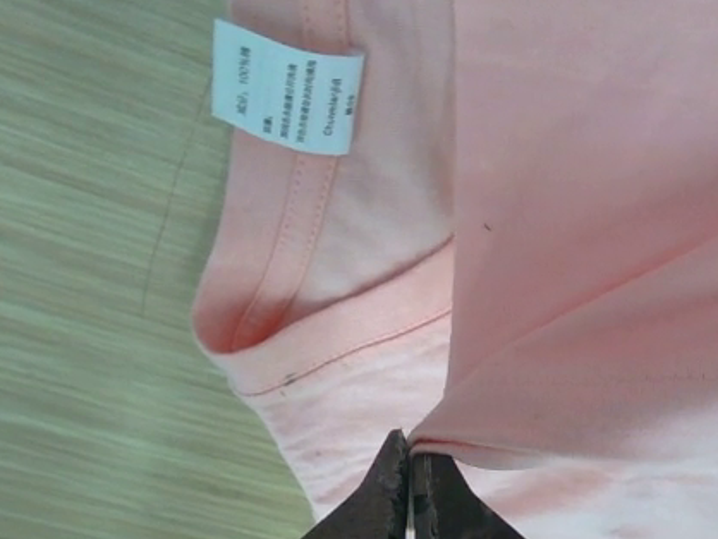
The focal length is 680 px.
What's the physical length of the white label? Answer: Approximately 3.4 cm
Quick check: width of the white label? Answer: Approximately 2.3 cm
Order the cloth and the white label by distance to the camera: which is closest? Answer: The white label
